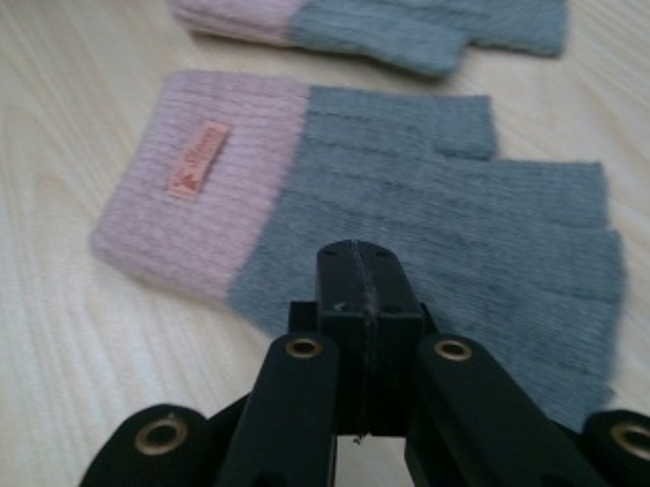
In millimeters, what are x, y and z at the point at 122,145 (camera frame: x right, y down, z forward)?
(-77, -38, 165)

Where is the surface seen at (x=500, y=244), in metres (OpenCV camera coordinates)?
(0.053, 0.000, 0.136)

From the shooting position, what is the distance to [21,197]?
0.514 feet

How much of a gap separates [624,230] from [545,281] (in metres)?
0.035

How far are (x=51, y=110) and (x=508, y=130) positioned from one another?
17.8cm

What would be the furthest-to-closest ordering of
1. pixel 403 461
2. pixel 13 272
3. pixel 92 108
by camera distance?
pixel 92 108 → pixel 13 272 → pixel 403 461

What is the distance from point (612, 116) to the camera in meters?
0.161

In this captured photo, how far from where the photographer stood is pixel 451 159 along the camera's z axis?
0.149 meters

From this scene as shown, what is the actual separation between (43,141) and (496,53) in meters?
0.182

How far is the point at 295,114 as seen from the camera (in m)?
0.157

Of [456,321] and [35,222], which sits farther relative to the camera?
[35,222]

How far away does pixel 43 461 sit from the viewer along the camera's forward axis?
0.118 meters

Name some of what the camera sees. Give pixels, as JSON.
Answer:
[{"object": "small orange label", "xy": [196, 159]}]

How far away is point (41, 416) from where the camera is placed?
123mm

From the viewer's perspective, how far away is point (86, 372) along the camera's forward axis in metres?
0.128

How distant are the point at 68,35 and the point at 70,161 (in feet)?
0.242

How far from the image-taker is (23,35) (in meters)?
0.196

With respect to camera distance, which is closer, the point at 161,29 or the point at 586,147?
the point at 586,147
